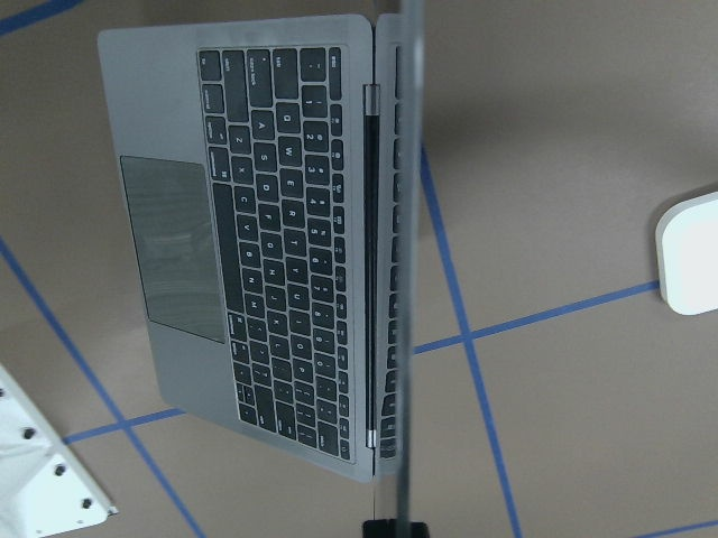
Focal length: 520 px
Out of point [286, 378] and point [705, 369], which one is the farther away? point [705, 369]
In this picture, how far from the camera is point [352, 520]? 67.7 cm
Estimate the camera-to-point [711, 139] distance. 44.6 cm
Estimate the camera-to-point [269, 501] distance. 66.1 cm
